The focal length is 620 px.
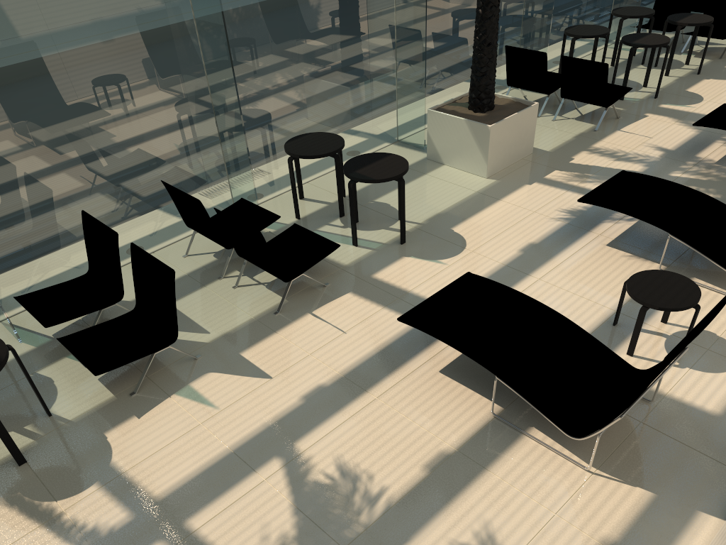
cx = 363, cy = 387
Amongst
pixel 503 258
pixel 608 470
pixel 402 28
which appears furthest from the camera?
pixel 402 28

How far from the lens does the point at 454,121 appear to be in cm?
767

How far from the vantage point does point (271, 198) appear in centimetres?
769

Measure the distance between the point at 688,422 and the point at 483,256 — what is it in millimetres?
2721

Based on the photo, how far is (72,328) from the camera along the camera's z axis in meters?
5.89

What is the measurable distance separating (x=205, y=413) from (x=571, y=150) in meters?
6.21

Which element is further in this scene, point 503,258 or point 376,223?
point 376,223

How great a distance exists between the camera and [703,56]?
32.7 ft

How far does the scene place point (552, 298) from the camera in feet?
19.1

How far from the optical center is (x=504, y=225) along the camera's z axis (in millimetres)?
6872

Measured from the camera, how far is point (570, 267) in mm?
6180

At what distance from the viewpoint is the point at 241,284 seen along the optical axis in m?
6.29

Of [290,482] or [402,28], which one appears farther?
[402,28]

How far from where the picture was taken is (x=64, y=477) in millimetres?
4516

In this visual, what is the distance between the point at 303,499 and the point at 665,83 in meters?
9.62

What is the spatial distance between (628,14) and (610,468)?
940 cm

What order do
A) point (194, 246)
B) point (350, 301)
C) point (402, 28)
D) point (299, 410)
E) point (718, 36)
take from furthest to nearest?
point (718, 36), point (402, 28), point (194, 246), point (350, 301), point (299, 410)

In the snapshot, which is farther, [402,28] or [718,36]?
[718,36]

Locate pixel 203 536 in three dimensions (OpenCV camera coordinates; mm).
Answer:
(-1052, 981, 4069)

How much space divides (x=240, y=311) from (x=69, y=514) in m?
2.48

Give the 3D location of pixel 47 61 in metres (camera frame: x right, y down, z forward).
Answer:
(-2.71, -2.81, 5.32)

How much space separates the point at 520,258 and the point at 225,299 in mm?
3014

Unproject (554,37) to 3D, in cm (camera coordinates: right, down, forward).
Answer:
(320, -585, 1032)
